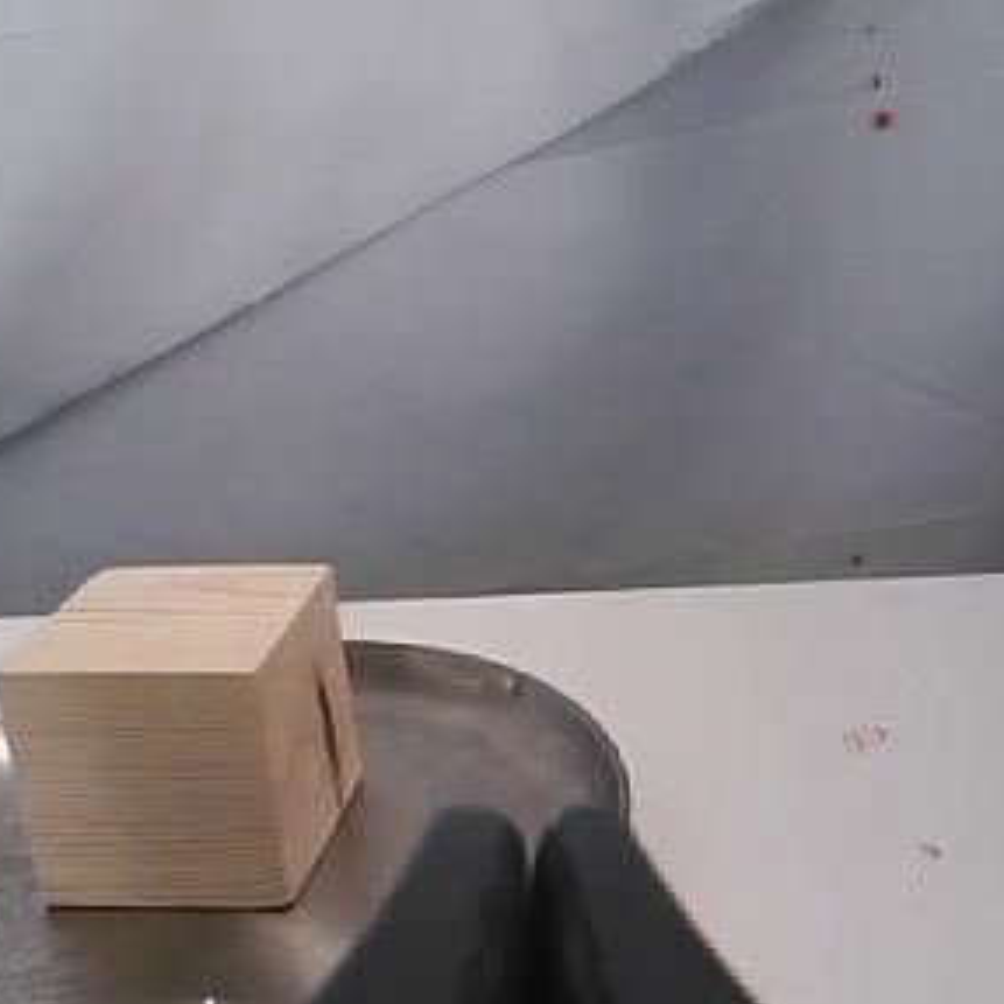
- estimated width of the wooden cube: 109 mm
